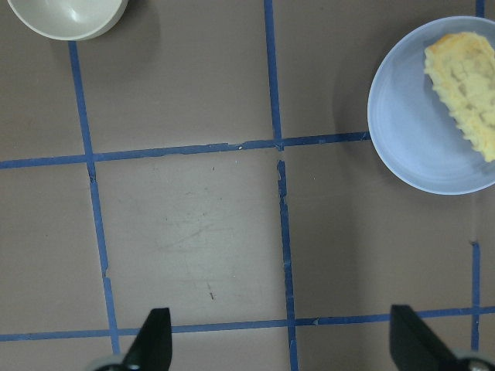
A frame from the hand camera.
Input: Please give the horizontal and the vertical move that line up the jaws with the plate at pixel 410,124.
Output: 179mm right and 101mm up, roughly.
Input: Please give the horizontal and the vertical move that line up the jaws with the bread at pixel 468,86.
Output: 221mm right and 140mm up, roughly.
Input: How much further along its pointing direction must the tool tip go to reach the level of the bread at pixel 468,86?
Output: 244mm.
Input: Please estimate how far the plate at pixel 410,124 lies ahead of the gripper tips along its pointing axis.
Output: Looks like 288mm.
